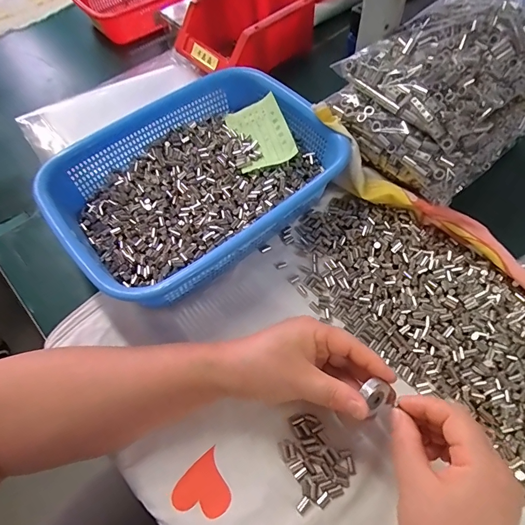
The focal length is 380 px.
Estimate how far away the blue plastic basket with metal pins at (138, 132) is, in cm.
41.1
